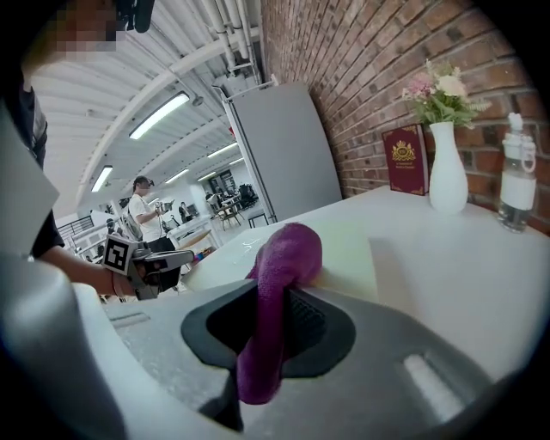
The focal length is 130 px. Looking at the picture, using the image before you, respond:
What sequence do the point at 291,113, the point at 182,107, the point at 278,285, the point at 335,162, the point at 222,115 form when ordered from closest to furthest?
the point at 278,285 → the point at 291,113 → the point at 335,162 → the point at 182,107 → the point at 222,115

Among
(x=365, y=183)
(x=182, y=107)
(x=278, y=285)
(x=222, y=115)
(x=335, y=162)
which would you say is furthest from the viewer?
(x=222, y=115)

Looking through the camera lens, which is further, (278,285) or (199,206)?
(199,206)

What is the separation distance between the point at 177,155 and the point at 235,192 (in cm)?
228.7

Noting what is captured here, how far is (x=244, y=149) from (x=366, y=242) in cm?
79.6

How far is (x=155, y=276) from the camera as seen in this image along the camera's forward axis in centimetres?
20.6

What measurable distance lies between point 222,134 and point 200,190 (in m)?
1.979

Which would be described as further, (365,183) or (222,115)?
(222,115)

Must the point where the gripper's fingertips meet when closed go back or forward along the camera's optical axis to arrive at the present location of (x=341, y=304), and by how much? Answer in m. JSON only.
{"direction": "back", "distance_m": 0.048}

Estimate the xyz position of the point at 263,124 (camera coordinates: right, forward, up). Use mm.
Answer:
(-49, 712, 575)

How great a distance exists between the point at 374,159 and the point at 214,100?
3084 mm

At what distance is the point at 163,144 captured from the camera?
2.647 m

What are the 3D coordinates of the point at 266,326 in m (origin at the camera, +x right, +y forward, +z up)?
(-0.003, 0.080, -0.083)

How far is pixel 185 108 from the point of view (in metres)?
1.858

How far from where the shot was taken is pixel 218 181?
4.194 meters

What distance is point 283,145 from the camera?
2.465 ft

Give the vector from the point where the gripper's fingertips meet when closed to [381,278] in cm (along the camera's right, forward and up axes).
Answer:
(17.2, 4.3, -4.0)

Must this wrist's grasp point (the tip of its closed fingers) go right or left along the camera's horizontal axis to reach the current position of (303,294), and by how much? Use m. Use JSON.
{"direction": "right", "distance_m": 0.028}

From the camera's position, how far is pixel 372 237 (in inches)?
9.42

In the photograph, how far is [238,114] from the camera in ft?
2.270

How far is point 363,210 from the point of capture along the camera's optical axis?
0.363 meters

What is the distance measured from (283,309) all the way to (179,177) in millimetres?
5265

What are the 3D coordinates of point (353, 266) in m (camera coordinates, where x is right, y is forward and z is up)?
(0.143, 0.195, -0.088)

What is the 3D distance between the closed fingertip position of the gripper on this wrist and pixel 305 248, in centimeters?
4.4

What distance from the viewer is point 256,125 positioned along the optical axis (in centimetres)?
71.3

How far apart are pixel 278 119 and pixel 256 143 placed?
21.1 centimetres

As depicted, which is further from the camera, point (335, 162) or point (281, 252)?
point (335, 162)
